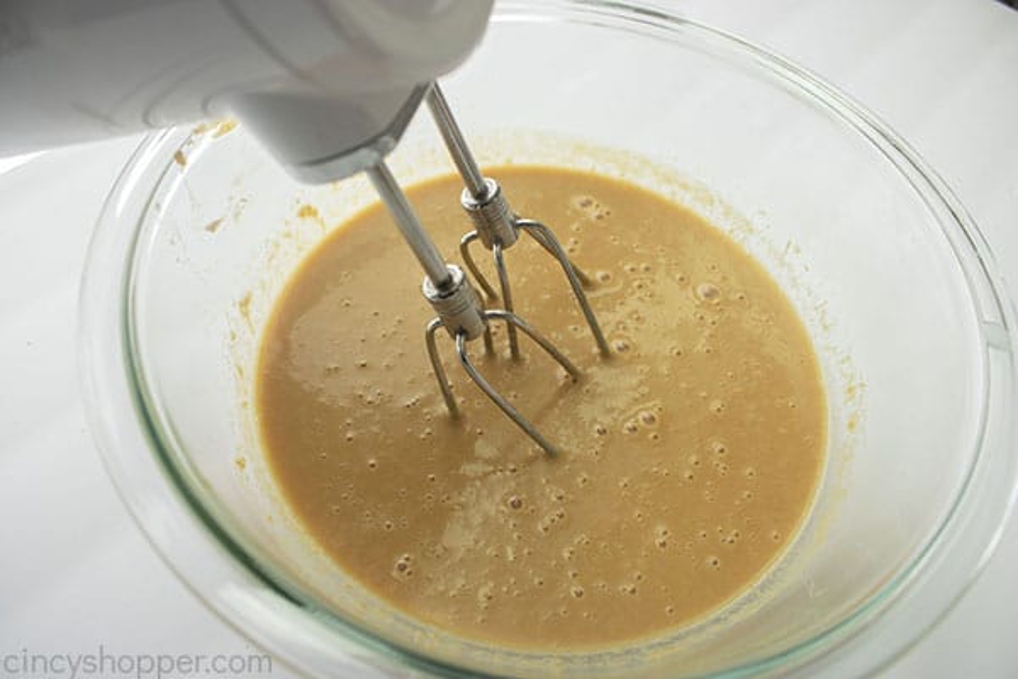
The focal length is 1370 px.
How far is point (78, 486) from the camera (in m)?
0.42
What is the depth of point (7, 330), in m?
0.45
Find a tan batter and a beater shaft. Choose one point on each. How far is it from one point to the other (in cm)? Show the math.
Tan batter: at (625, 428), depth ≈ 43.0 cm
Beater shaft: at (458, 311), depth ≈ 38.6 cm
Difference across the image ≈ 6.2 cm
Depth difference = 43.0 - 38.6 = 4.4 cm
Distance = sqrt(difference across the image^2 + depth difference^2) = sqrt(6.2^2 + 4.4^2) = 7.6 cm
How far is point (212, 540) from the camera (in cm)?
35.2
